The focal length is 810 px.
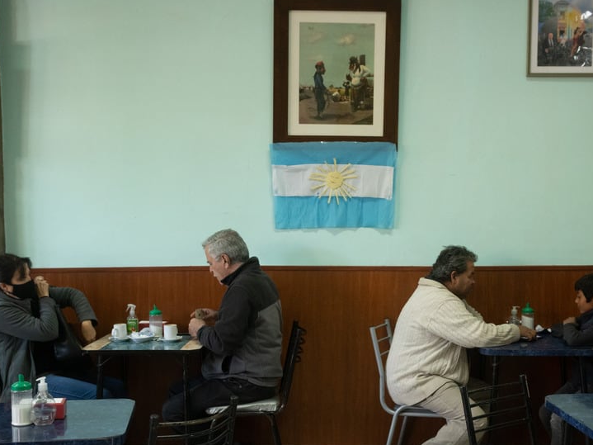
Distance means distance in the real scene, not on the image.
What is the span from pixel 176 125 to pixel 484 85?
186 cm

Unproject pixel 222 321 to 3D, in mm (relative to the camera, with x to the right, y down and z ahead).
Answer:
(-394, 528, 4345)

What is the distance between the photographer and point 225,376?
14.7 feet

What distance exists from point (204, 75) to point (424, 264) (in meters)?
1.73

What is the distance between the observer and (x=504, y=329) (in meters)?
4.27

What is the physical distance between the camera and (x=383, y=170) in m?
4.88

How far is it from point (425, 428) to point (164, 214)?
205 cm

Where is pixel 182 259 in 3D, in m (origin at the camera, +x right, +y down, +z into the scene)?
(-0.69, 0.23, 4.96)

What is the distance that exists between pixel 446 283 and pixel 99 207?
6.92 ft

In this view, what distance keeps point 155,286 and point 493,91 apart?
2.35 m

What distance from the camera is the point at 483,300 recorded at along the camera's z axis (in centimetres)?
489

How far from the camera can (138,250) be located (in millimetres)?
4962

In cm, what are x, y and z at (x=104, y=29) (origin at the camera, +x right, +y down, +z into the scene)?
(-113, -113, 491)

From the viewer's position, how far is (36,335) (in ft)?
14.3

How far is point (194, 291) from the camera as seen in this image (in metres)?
4.93

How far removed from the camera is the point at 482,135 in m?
4.89

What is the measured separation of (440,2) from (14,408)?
3.32 metres

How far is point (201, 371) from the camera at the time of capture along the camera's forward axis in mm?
4621
